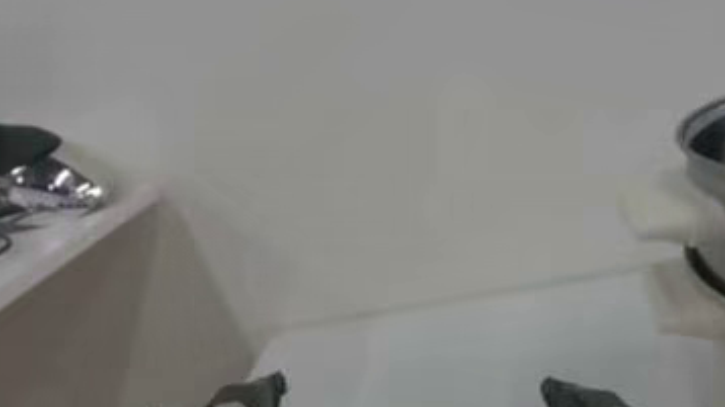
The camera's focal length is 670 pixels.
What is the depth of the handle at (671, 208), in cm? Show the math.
Actual size ≈ 4.7 cm
Edges: (625, 218), (718, 200)
Size in pixels = √((718 − 625)² + (218 − 200)²) = 95 px
Depth = focal length × actual size / size in pixels = 670 × 4.7 / 95 = 33.1 cm
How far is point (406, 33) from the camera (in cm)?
67.8
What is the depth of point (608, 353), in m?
0.59
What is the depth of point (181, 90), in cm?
71.5
